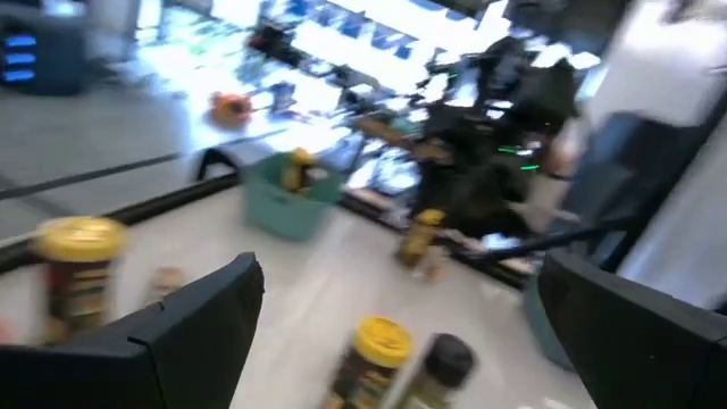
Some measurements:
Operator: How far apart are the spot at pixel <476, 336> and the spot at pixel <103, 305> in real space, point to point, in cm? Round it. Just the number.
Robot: 45
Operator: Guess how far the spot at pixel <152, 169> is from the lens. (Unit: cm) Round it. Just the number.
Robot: 228
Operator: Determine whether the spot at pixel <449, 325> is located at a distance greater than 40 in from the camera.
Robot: no
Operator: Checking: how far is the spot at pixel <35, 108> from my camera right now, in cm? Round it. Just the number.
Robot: 245
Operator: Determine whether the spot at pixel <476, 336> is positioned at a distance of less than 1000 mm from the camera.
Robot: yes
